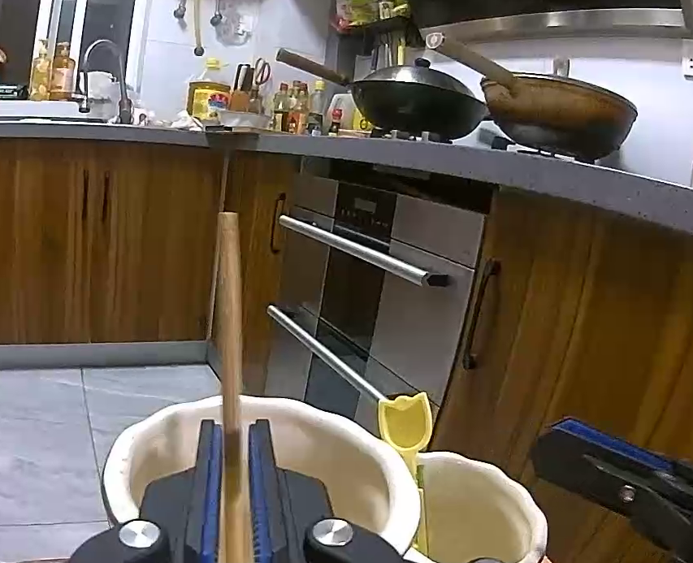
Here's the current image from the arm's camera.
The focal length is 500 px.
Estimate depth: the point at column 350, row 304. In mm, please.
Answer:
Somewhere near 933 mm.
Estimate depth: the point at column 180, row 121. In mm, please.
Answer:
Somewhere near 1442 mm.
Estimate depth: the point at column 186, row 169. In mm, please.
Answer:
Somewhere near 1440 mm.
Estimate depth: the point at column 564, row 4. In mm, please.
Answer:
Somewhere near 999 mm.
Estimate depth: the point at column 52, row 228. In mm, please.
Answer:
Somewhere near 1268 mm.
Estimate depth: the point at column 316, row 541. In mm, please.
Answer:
Somewhere near 74 mm.
